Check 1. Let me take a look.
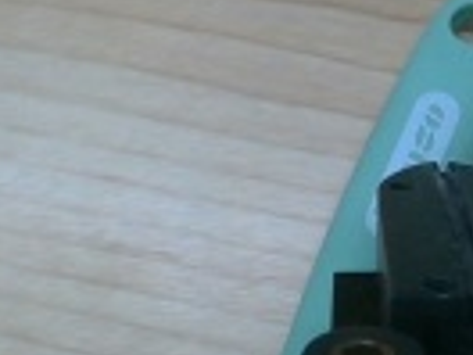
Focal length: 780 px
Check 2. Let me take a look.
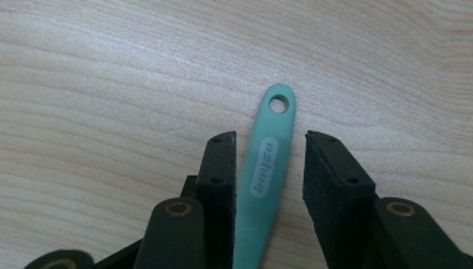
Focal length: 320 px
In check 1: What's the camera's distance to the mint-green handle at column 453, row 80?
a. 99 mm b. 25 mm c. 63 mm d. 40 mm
a
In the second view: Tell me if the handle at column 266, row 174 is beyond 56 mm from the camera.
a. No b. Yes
b
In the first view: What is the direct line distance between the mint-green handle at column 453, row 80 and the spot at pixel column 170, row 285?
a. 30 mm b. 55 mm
b
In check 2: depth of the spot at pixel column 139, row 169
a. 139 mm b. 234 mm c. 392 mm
a
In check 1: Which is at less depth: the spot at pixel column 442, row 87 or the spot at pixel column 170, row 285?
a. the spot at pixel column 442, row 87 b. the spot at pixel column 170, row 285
a
